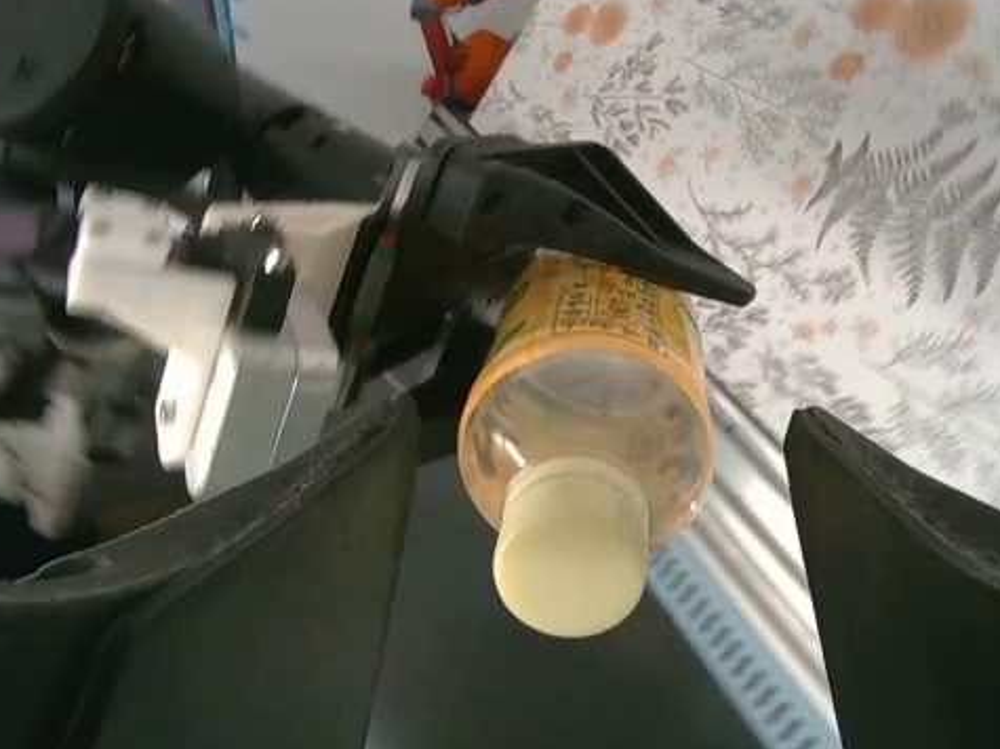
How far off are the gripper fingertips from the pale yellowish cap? It measures 0.027 m.
